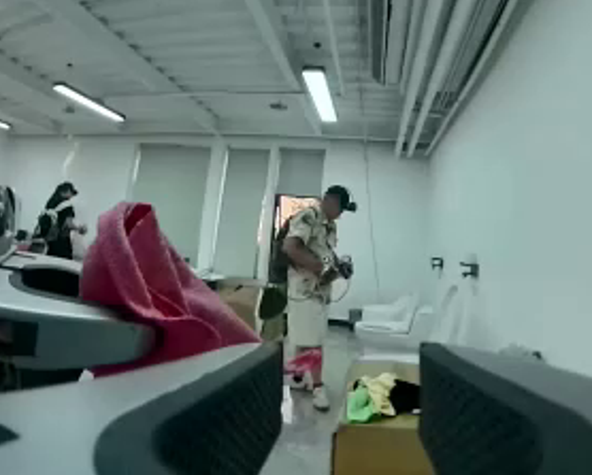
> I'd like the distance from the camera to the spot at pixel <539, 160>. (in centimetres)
Looks like 124.4 centimetres.
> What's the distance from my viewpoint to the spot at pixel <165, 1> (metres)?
2.103 metres, roughly.
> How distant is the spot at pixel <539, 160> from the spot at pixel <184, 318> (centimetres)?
It comes to 166.9 centimetres.
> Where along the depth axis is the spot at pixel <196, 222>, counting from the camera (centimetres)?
Looks like 463.9 centimetres.
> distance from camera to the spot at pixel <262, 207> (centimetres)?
455.0 centimetres, roughly.
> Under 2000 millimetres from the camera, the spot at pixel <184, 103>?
Nope.
